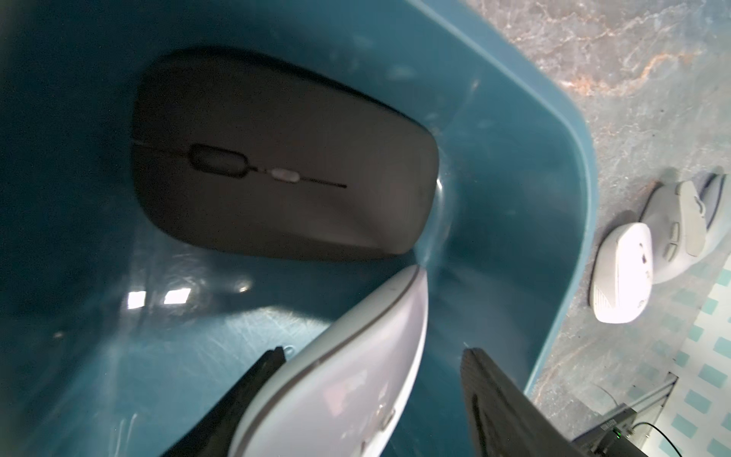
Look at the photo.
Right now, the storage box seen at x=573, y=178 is 3.6 inches from the gripper tips.
